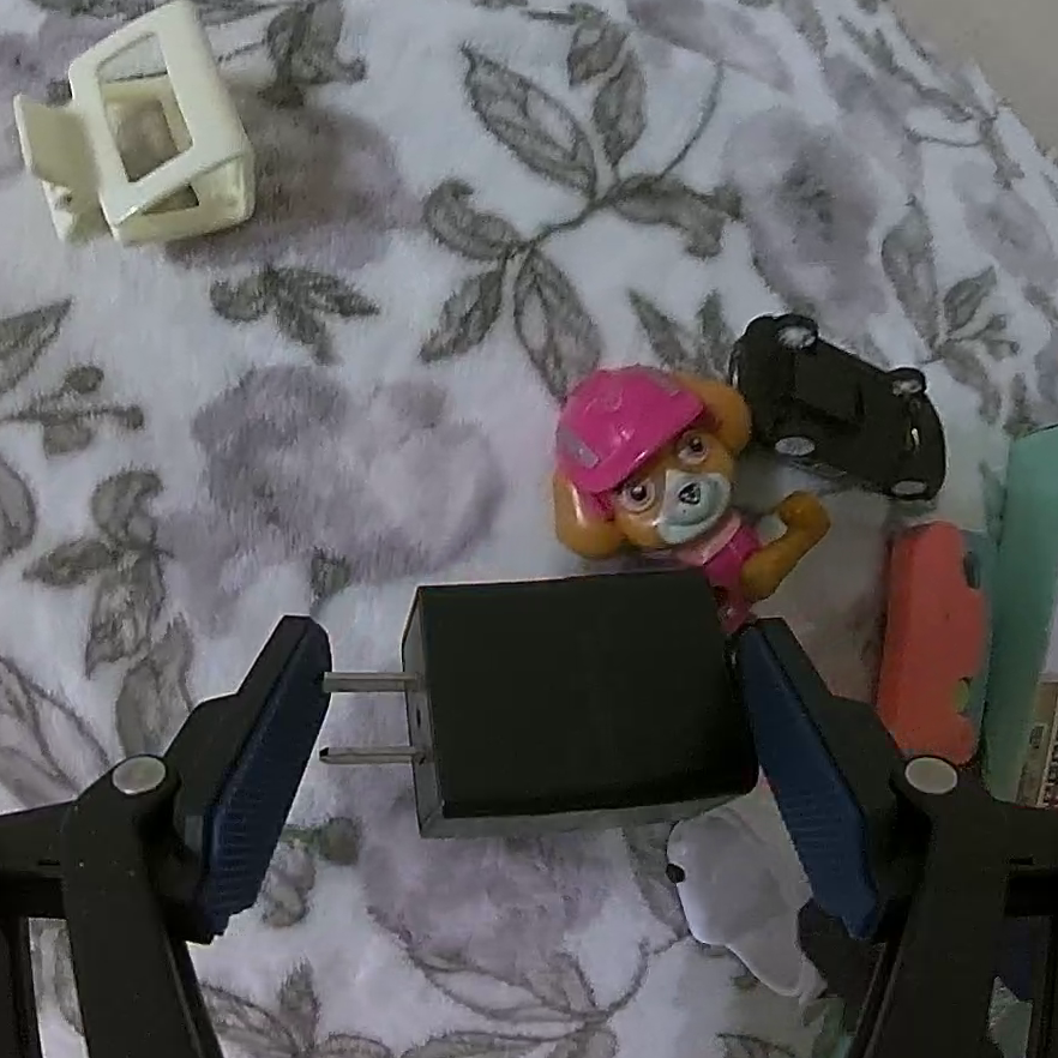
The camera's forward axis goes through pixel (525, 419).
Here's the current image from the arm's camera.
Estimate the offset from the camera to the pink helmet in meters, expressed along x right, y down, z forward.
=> (0.018, -0.005, 0.142)
